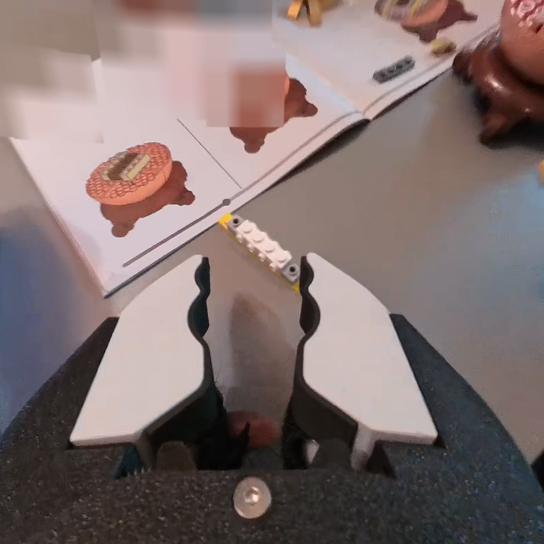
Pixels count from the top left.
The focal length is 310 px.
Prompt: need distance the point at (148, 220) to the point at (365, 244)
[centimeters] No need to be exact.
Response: Around 12 centimeters, point to point.

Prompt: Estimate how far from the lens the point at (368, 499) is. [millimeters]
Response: The camera is 49 millimeters from the point at (368, 499).

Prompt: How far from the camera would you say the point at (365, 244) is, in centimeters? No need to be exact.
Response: I'd estimate 18 centimeters.

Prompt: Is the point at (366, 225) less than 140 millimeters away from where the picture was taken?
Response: No

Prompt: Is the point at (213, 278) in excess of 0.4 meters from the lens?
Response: No

